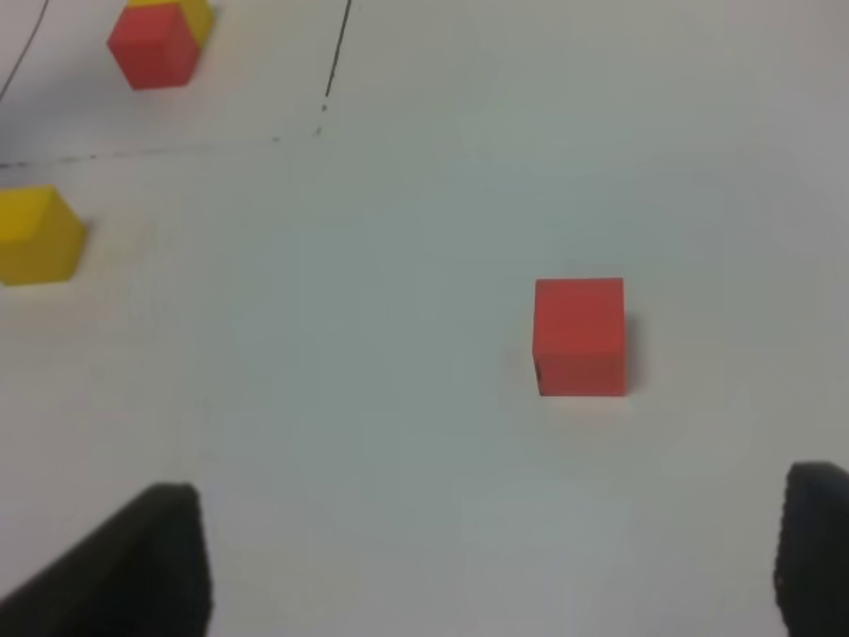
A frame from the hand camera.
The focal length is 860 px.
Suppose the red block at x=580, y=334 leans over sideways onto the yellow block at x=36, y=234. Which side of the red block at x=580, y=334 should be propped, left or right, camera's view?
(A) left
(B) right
A
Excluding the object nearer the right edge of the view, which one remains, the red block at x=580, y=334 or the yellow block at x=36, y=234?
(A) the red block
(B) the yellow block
B
